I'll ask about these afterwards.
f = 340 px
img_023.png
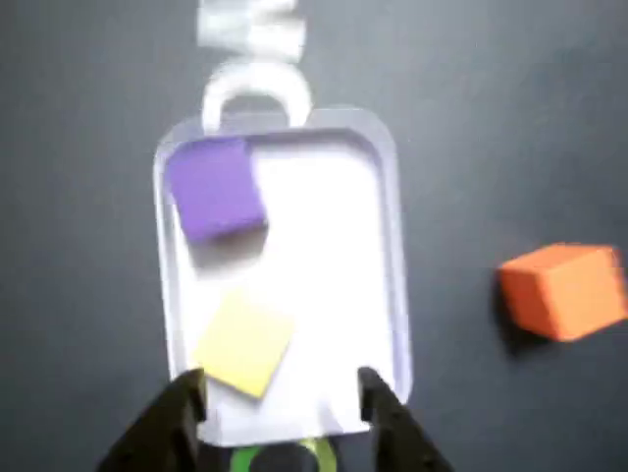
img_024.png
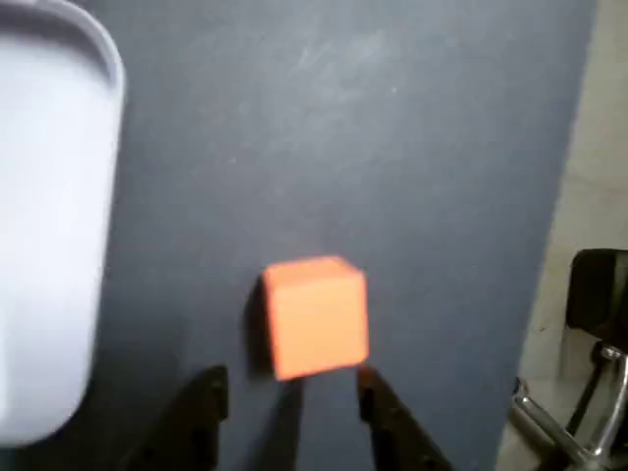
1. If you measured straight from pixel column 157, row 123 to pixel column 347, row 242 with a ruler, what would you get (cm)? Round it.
roughly 6 cm
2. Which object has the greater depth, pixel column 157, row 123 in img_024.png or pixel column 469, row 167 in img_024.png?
That would be pixel column 469, row 167 in img_024.png.
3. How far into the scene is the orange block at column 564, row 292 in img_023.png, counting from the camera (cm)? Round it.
Estimated at 10 cm.
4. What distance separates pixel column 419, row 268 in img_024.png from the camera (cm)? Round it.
Close to 11 cm.
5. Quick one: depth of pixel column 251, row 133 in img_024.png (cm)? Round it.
Maybe 9 cm.
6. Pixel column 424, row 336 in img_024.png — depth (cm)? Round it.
I'd say 12 cm.
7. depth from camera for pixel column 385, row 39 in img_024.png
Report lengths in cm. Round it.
It's roughly 10 cm from the lens.
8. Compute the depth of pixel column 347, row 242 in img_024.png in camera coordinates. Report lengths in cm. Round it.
I'd estimate 11 cm.
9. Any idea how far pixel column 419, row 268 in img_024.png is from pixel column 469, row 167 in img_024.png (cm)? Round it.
Best guess: 4 cm.
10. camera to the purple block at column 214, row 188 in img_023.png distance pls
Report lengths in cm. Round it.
I'd estimate 10 cm.
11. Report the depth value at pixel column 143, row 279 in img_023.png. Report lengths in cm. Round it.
Around 11 cm.
